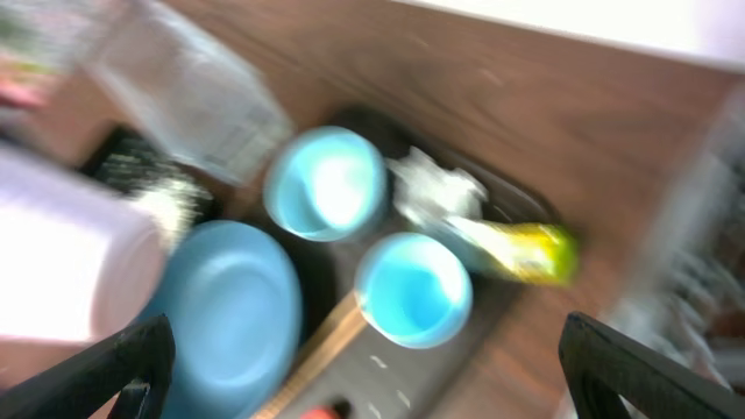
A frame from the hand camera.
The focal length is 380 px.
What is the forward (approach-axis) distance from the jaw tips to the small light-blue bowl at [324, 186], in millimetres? ~337 mm
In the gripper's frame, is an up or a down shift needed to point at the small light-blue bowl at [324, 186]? Down
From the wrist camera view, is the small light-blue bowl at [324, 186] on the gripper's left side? Yes
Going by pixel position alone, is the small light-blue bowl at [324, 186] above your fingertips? Yes
